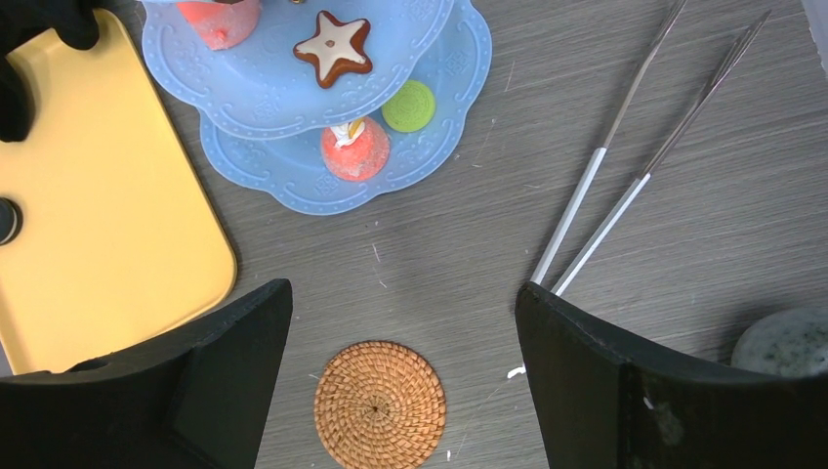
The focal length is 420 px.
> From the camera's view, which way would the star cookie have to be slid to move it away from the gripper, right or left?
left
> Which of right or left would make the claim 'the star cookie isn't on the gripper's ___' the truth, judging by the camera view?
right
